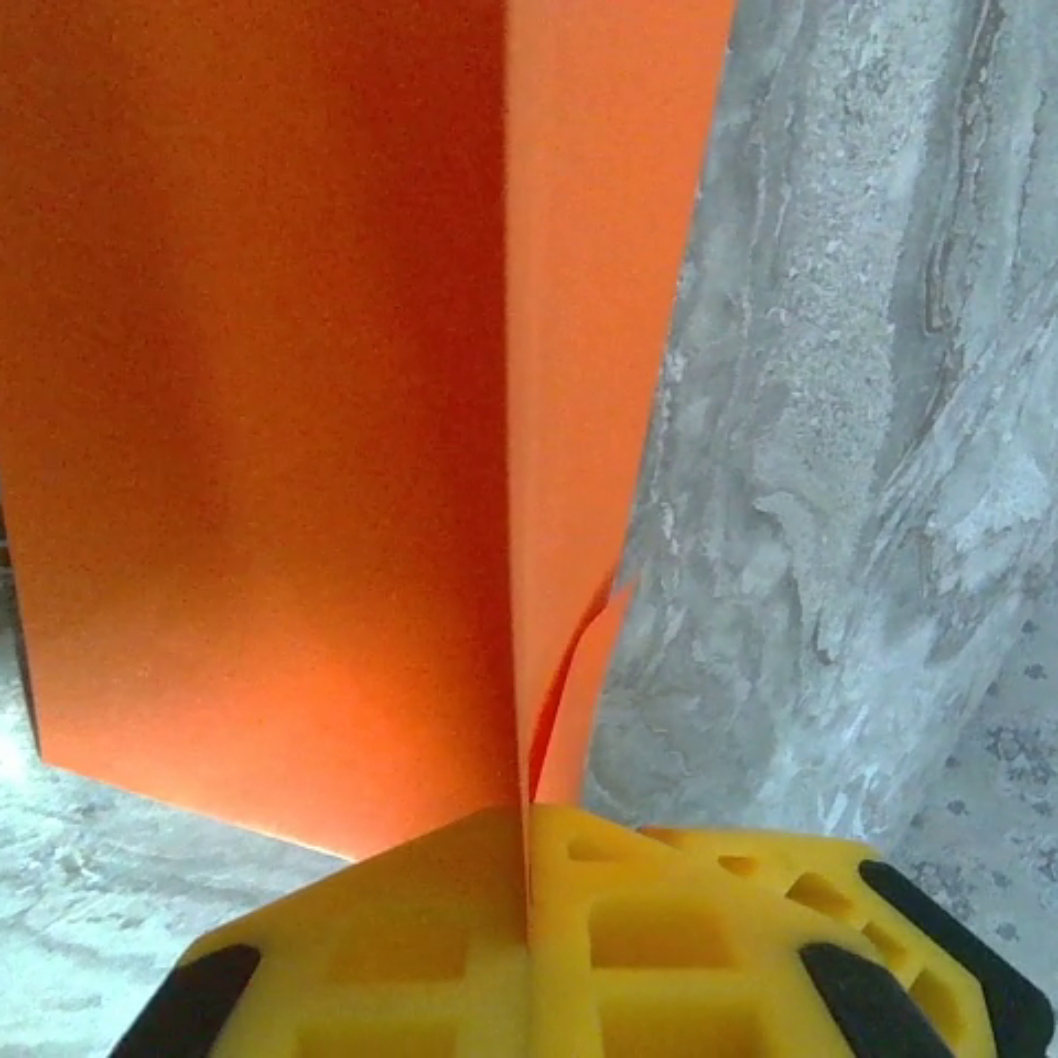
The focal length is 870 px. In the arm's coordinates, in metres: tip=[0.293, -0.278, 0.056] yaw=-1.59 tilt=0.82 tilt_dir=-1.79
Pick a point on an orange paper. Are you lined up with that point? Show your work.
Orange paper: at (320, 270)
Spot straight below the gripper: (333, 697)
Offset right in the image ≈ 0.007 m
Offset up in the image ≈ 0.055 m
Image right, in the arm's axes = (cos(yaw), sin(yaw)) = (cos(-1.59), sin(-1.59)) = (-0.019, -1.000)
Image up, in the arm's axes = (-sin(yaw), cos(yaw)) = (1.000, -0.019)
Move = offset right × image right + offset up × image up = 0.007 × (-0.019, -1.000) + 0.055 × (1.000, -0.019) = (0.055, -0.008) m
Goal = tip + move = (0.293, -0.278) + (0.055, -0.008) = (0.348, -0.286) m
Length of the move = √(0.055² + (-0.008)²) = 0.056 m
Lined up (within 0.02 m)? 0.056 ≥ 0.02, so no
